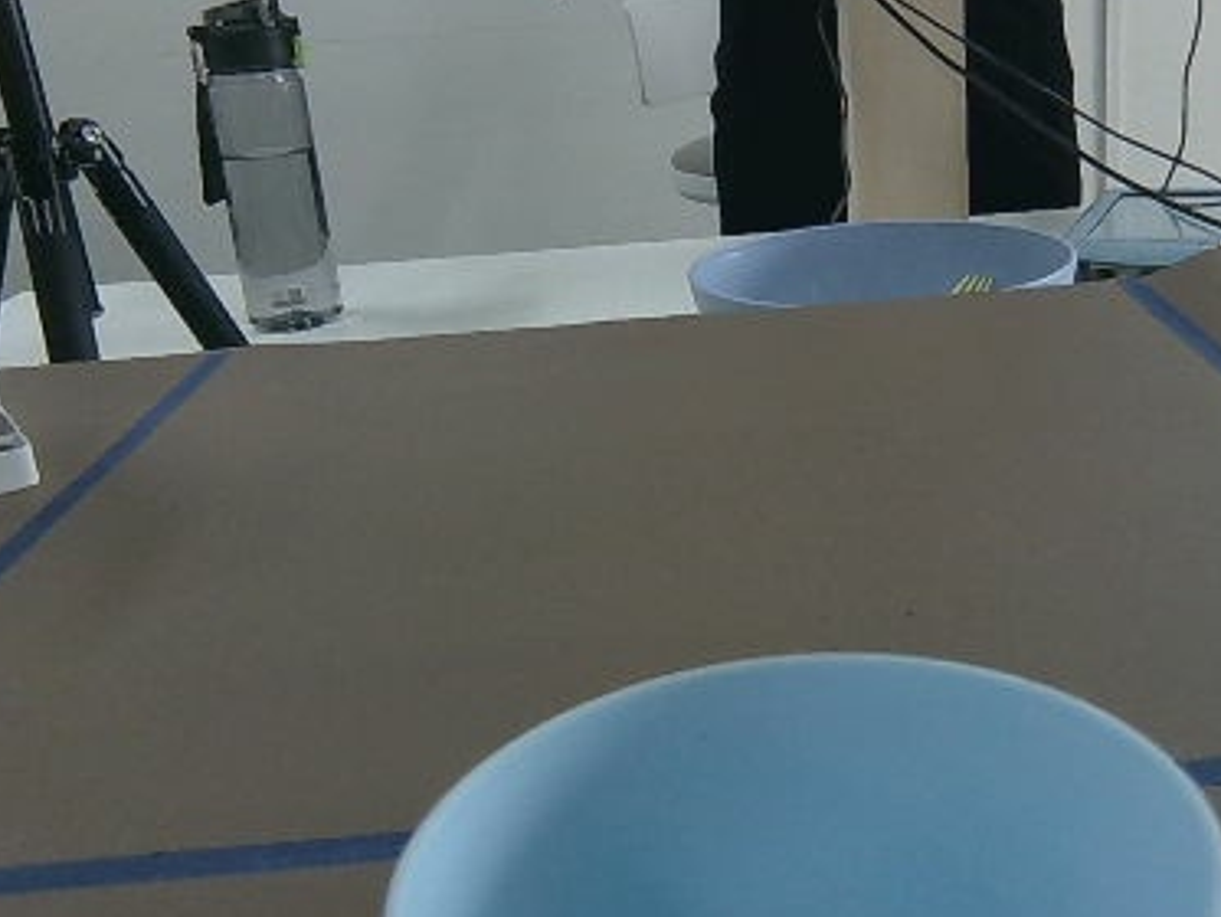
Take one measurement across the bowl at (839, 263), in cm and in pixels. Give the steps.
Actual size ≈ 19.8 cm
Edges: (688, 275), (1067, 245)
Size in the image = sqrt((1067 - 688)^2 + (275 - 245)^2) = 380 px
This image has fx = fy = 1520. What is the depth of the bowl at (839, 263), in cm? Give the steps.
Depth = focal length * actual size / size in the image = 1520 * 19.8 / 380 = 79.2 cm
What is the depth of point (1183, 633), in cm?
36.3
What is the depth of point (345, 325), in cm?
112.2
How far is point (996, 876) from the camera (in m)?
0.173
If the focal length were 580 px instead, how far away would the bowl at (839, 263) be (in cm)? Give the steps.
Depth = focal length * actual size / size in the image = 580 * 19.8 / 380 = 30.2 cm
